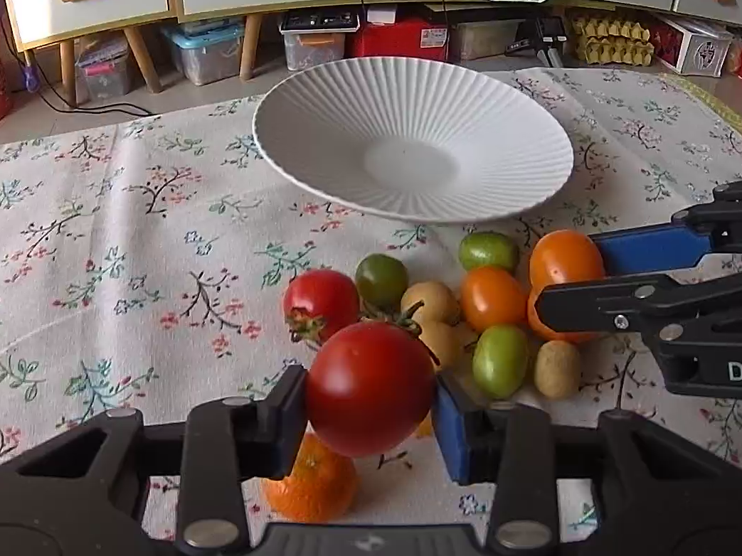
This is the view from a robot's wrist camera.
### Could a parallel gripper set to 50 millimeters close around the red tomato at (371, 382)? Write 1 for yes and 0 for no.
1

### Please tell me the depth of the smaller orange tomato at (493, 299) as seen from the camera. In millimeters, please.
Around 254 millimeters.

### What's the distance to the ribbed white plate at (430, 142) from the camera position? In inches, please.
Around 15.1 inches.

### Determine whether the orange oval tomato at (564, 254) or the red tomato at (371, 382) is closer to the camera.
The red tomato is nearer.

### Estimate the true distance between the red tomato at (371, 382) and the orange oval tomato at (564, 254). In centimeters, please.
Roughly 10.3 centimeters in a straight line.

